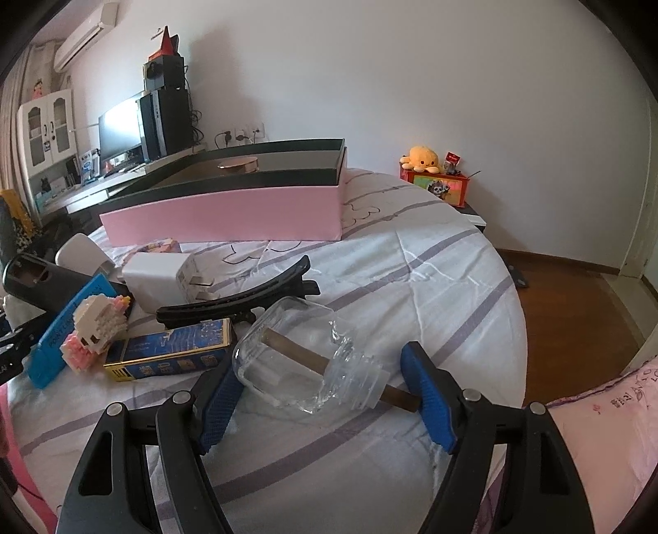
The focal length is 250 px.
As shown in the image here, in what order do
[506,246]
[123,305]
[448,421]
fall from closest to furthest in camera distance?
[448,421] → [123,305] → [506,246]

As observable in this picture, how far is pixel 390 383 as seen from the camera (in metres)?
0.10

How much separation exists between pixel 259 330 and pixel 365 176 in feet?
1.04

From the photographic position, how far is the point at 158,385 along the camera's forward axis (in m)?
0.10

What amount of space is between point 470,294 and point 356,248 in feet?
0.29

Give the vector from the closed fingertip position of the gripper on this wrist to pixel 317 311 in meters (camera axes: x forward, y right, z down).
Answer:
(0.002, -0.004, -0.021)

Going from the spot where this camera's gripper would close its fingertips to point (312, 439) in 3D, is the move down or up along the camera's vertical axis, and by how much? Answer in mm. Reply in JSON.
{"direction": "down", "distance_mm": 22}

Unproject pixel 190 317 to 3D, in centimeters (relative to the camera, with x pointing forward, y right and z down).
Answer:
(12.1, -7.1, 1.9)

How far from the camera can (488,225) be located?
132.0 cm

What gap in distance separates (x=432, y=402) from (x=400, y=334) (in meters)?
0.05

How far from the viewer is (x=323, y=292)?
0.15 metres

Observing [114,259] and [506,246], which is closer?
[114,259]

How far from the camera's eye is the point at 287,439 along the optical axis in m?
0.08

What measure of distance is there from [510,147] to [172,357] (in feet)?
5.45

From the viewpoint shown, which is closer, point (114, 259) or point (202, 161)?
point (114, 259)

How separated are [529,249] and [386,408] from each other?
1.93 m

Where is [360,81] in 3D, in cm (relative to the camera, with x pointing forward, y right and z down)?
(95.0, 17.9, -98.8)

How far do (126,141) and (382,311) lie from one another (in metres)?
1.76

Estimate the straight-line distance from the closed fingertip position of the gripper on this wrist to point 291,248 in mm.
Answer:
92

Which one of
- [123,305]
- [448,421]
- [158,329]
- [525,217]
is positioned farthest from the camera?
[525,217]

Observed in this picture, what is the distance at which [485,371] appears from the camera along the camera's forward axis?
97 mm

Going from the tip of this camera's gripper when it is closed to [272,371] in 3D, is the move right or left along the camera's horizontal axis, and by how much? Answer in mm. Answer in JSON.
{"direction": "left", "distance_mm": 22}

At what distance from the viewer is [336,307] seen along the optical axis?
136 millimetres

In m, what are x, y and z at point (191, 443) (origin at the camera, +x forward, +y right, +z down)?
(0.052, -0.036, 0.044)

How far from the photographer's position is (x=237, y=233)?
0.20m

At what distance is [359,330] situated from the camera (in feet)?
0.40

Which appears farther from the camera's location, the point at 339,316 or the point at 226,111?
the point at 226,111
